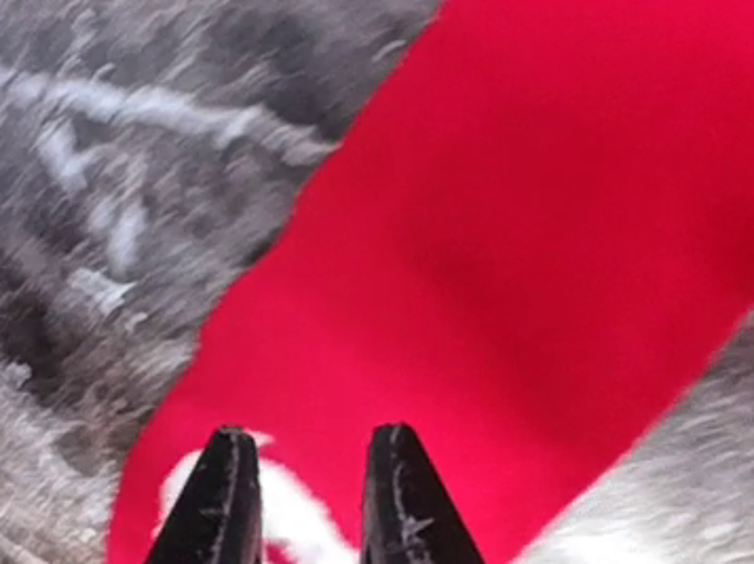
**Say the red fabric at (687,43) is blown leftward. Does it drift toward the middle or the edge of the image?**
the middle

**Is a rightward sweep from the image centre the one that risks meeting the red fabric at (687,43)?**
yes

